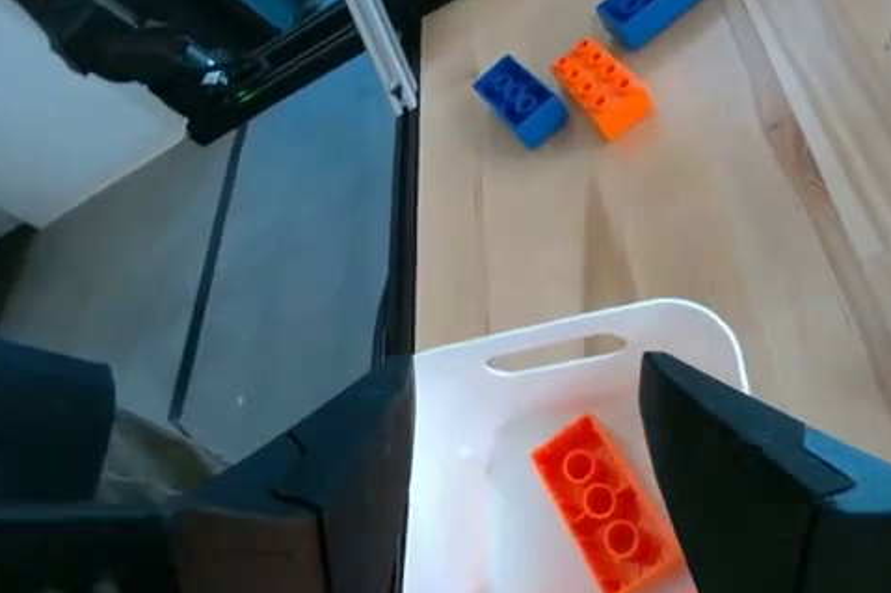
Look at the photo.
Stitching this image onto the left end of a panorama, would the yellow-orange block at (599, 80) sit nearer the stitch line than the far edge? Yes
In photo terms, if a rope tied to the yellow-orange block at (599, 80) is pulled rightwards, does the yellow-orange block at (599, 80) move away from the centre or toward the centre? Away from the centre
